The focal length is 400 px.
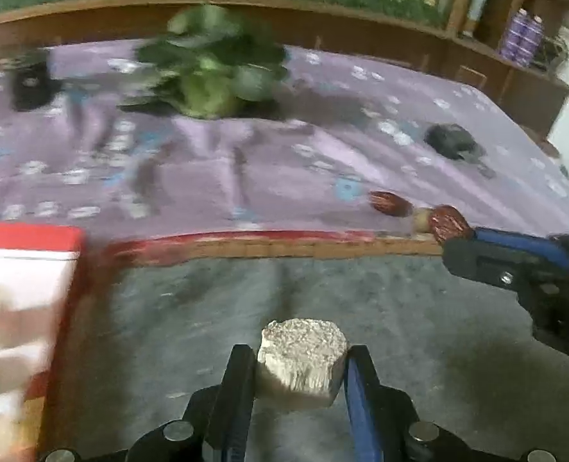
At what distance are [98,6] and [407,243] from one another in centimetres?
118.8

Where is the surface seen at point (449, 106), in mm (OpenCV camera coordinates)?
(255, -199, 561)

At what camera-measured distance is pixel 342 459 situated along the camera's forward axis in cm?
16.7

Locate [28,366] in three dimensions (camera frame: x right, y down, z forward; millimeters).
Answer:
(-142, 71, 175)

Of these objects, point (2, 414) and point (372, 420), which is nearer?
point (372, 420)

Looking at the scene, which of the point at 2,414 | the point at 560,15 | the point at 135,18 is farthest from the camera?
the point at 560,15

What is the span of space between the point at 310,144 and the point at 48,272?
27.0 centimetres

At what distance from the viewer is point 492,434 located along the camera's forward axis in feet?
0.601

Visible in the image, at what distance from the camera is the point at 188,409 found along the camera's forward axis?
86 mm

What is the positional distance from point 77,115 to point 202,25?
0.167 metres

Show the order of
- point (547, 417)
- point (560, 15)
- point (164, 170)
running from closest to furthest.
point (547, 417), point (164, 170), point (560, 15)

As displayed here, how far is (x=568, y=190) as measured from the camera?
0.428 m

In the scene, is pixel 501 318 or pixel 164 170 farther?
pixel 164 170

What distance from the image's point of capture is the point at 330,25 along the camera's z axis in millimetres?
1209

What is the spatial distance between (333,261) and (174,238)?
107mm

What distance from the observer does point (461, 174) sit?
400mm

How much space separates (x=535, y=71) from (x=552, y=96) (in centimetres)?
14.6

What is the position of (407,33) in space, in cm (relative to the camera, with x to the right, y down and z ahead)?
(43.5, -73.1, 126.4)

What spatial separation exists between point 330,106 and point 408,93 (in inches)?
7.02

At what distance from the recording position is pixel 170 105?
0.411m

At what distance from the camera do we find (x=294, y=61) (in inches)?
22.87

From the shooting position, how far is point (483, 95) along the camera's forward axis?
0.637 metres

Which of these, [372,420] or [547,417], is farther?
[547,417]
